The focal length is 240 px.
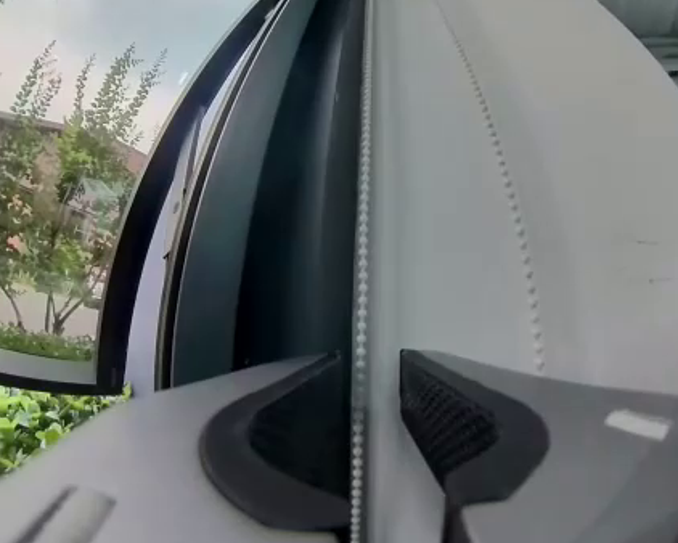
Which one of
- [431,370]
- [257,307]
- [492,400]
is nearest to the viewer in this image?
[492,400]

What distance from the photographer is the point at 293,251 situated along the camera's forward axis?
13.9 centimetres

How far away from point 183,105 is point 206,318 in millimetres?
253

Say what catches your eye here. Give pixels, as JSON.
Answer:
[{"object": "bead chain", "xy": [362, 228]}]

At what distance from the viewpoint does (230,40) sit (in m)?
0.22

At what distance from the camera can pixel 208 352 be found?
125 mm

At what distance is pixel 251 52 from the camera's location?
13.7 centimetres

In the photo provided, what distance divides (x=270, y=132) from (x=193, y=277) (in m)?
0.11

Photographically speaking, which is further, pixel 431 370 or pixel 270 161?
pixel 270 161

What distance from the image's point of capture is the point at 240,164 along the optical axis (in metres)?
0.12

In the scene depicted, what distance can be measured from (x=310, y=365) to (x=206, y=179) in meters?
0.10

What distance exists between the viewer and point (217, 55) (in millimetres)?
219

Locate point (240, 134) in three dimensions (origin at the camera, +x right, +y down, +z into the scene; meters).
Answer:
(-0.059, -0.076, 0.123)

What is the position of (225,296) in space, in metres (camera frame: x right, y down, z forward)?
(-0.056, 0.013, 0.117)

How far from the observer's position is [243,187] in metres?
0.12

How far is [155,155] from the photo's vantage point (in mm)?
215
